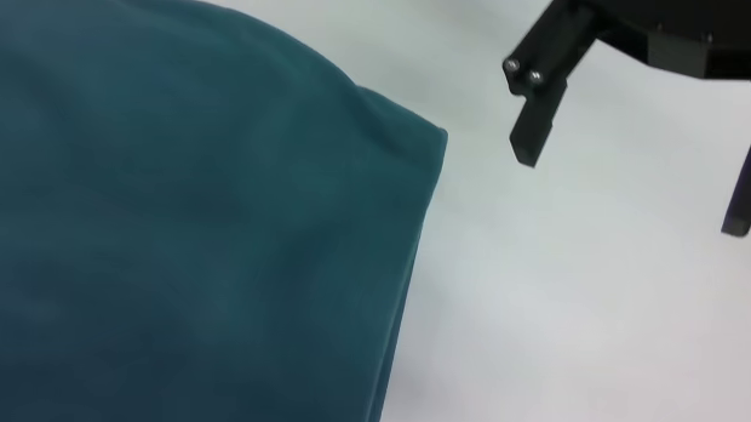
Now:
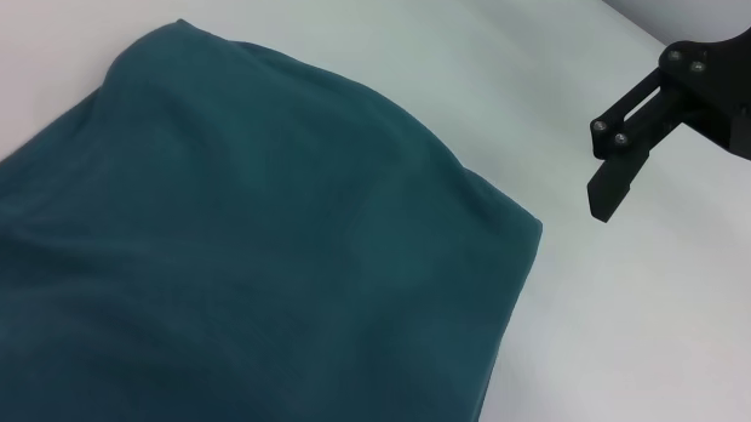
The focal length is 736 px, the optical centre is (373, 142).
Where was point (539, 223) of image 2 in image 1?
[444, 132]
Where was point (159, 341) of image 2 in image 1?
[26, 331]
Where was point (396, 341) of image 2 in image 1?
[296, 285]
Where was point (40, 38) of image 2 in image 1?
out of view
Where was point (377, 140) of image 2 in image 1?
[258, 71]
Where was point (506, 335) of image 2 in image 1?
[422, 250]
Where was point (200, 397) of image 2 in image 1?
[79, 384]
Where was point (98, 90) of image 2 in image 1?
out of view
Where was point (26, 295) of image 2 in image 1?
out of view
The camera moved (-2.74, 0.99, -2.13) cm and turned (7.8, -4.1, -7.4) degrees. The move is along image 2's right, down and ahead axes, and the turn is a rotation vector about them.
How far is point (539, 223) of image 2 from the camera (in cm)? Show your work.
Same point in image 1: (444, 132)
Lens distortion: small
Without the rotation = (444, 132) rotated by (-7.8, 4.1, 7.4) degrees = (493, 246)
Shift in x = 493 - 539 = -46 px
Pixels from centre = 493 - 373 = 120 px
Depth = (focal length × move right - pixels from centre × move ahead) / shift = (736 × (-2.74) - 120 × (-2.13)) / (-46) = (-2016.64 - (-255.6)) / (-46) = -1761.04 / (-46) = 38.3 cm
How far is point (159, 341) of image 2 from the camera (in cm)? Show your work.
Same point in image 1: (26, 331)
Lens distortion: small
Without the rotation = (26, 331) rotated by (-7.8, 4.1, 7.4) degrees = (48, 390)
Shift in x = 48 - 159 = -111 px
Pixels from centre = 48 - 373 = -325 px
Depth = (focal length × move right - pixels from centre × move ahead) / shift = (736 × (-2.74) - (-325) × (-2.13)) / (-111) = (-2016.64 - 692.25) / (-111) = -2708.89 / (-111) = 24.4 cm
